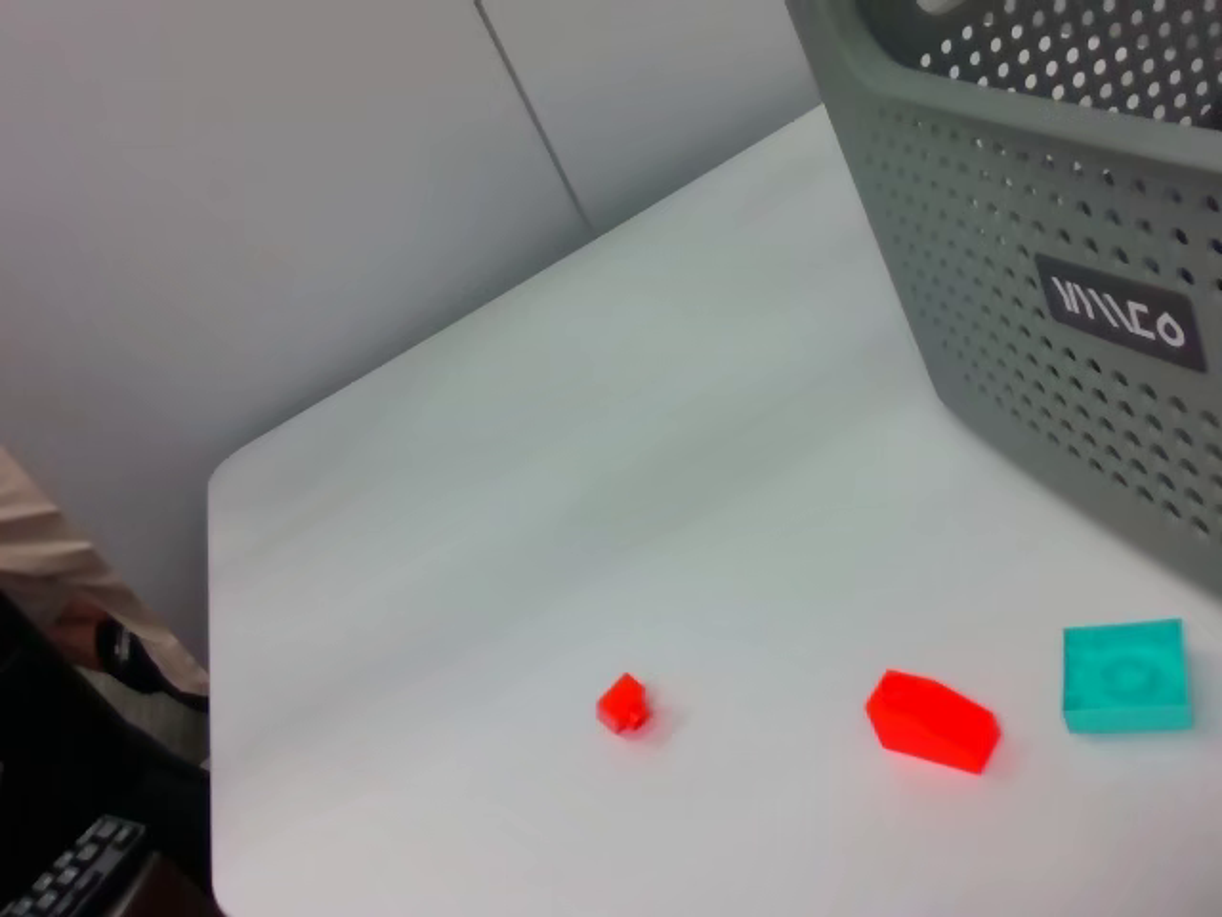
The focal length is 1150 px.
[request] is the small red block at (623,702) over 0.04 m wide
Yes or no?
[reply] no
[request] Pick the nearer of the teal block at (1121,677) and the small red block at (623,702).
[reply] the teal block
